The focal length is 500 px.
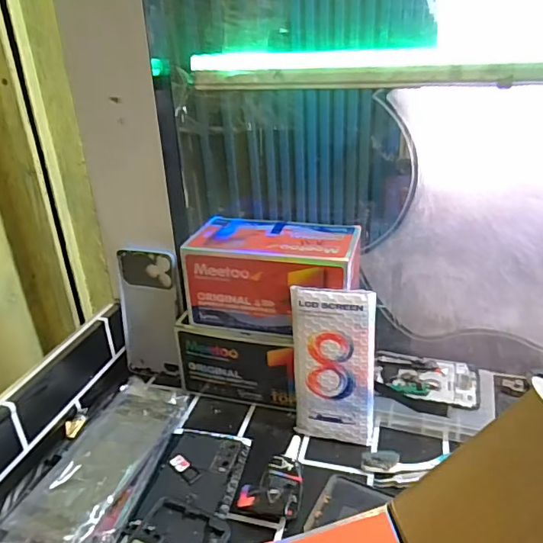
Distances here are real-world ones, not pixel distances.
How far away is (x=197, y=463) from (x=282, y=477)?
0.290ft

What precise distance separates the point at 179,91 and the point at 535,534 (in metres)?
0.52

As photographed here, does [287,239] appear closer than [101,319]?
Yes

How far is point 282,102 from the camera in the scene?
0.87m

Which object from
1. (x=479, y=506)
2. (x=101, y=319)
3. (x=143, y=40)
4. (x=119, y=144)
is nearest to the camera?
(x=479, y=506)

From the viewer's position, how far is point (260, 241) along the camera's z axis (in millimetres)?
515

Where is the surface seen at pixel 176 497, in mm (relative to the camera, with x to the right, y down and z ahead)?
(-87, 207, 455)

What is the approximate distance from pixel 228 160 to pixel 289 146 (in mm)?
124

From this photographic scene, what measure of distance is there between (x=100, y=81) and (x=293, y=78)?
200 mm

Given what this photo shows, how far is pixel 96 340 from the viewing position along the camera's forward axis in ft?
1.90

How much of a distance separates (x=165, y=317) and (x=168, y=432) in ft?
0.47

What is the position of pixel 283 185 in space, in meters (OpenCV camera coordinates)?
(0.022, -0.162, 0.935)

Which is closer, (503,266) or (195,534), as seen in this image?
(195,534)

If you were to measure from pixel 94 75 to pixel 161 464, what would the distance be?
1.309 feet

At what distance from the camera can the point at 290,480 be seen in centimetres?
46.0

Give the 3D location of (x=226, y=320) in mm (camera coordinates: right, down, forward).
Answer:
(-49, 53, 537)

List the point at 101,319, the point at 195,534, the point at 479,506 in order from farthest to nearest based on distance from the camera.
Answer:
the point at 101,319
the point at 195,534
the point at 479,506

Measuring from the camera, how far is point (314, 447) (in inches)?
20.26

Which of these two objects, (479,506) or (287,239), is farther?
(287,239)

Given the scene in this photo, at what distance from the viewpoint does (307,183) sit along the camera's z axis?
36.20 inches

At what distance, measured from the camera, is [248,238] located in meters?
0.53

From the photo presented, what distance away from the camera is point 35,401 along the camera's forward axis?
0.50 meters

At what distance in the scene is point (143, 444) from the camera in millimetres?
494
